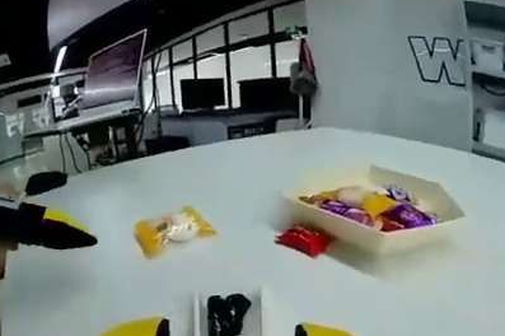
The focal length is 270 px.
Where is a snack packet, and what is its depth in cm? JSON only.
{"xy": [173, 229], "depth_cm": 25.0}
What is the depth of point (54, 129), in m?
0.535
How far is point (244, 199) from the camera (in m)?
0.355
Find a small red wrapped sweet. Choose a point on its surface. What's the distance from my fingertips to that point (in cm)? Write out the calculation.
Where the fingertips would meet: pixel (250, 310), depth ≈ 12.8 cm
Small red wrapped sweet: pixel (302, 238), depth ≈ 23.1 cm
Ahead = object depth − fingertip depth = 23.1 − 12.8 = 10.3 cm
Right of the fingertips ≈ 5.4 cm
Down from the fingertips ≈ -2.2 cm
Straight-line distance = √(ahead² + right² + down²) = √(10.3² + 5.4² + (-2.2)²) = 11.8 cm
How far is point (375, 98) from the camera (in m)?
2.170
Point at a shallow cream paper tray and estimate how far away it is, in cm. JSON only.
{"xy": [442, 224], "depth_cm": 17.8}
